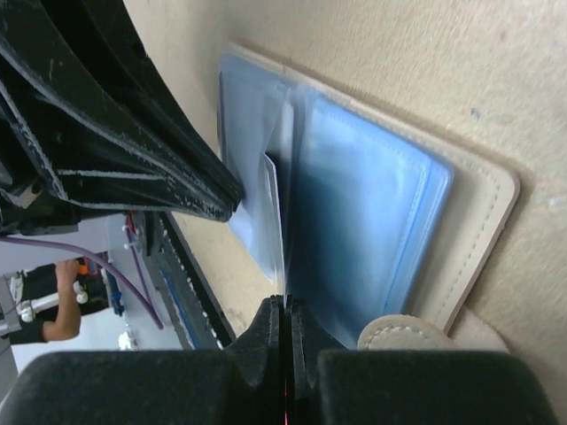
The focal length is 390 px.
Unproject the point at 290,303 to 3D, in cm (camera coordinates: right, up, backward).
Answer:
(0.2, -3.0, -12.7)

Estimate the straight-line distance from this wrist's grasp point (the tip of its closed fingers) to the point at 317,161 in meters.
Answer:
0.05

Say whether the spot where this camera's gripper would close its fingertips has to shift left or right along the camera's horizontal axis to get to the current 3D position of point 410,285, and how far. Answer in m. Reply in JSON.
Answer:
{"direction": "right", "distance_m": 0.036}

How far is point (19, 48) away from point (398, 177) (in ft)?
0.42

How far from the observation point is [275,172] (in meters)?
0.16

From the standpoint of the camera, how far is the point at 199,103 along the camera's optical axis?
254 mm

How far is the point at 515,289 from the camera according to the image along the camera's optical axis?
94 mm

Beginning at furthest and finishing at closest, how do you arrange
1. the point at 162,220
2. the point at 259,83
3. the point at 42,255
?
the point at 42,255 > the point at 162,220 > the point at 259,83

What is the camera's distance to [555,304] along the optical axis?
0.09 metres

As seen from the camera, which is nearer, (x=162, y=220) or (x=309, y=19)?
(x=309, y=19)

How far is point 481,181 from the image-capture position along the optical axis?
9.5 cm

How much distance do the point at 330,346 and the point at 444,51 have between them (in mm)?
79

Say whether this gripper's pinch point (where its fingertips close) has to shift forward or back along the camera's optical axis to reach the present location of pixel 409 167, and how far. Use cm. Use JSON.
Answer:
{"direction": "back", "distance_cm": 4.0}

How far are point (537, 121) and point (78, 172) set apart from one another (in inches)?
6.96

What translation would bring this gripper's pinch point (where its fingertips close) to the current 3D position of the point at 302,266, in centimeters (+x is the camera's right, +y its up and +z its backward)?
(0.7, 0.5, -1.6)

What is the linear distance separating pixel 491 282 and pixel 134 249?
1.816 feet

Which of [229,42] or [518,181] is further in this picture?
[229,42]

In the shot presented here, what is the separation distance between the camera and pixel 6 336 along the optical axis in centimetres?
123.4

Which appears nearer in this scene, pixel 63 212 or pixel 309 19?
pixel 309 19

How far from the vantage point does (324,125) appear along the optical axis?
0.446 feet

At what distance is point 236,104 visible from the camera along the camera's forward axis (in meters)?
0.18

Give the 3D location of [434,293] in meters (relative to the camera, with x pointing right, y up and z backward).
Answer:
(0.045, -0.024, -0.113)

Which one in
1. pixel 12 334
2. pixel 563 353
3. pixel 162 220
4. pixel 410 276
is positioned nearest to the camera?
pixel 563 353

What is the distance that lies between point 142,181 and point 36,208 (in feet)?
1.02

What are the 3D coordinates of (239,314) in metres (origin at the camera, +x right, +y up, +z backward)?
(-0.031, -0.072, -0.272)

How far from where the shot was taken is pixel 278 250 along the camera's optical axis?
0.17m

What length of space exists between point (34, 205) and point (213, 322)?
0.826 ft
